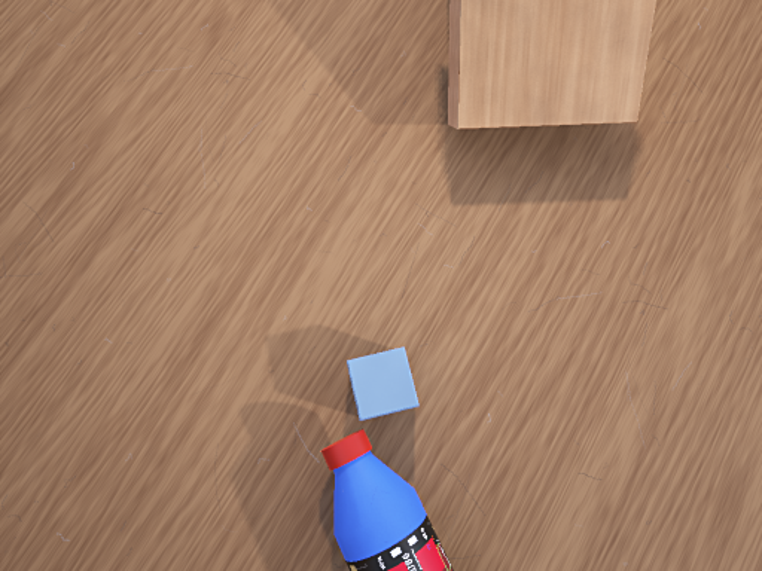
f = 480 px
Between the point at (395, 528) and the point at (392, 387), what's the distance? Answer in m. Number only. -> 0.080
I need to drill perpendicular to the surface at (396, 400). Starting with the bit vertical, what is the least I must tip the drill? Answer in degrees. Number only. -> 1
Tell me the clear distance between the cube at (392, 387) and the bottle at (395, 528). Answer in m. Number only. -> 0.006
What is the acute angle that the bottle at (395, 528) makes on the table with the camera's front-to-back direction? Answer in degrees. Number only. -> 25
